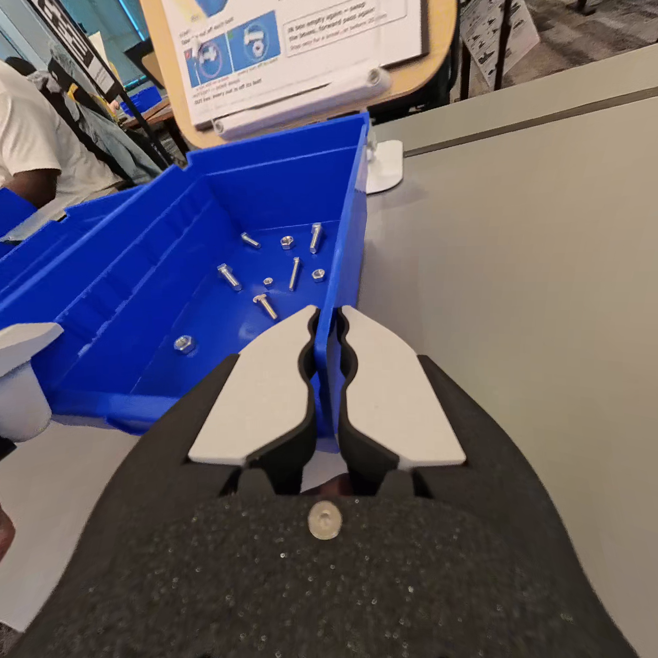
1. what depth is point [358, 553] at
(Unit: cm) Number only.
4.5
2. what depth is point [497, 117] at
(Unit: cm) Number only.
43.0
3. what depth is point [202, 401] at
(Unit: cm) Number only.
7.7
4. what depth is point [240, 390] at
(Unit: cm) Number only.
8.0
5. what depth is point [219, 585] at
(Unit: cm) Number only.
4.2
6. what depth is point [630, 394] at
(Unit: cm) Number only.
16.6
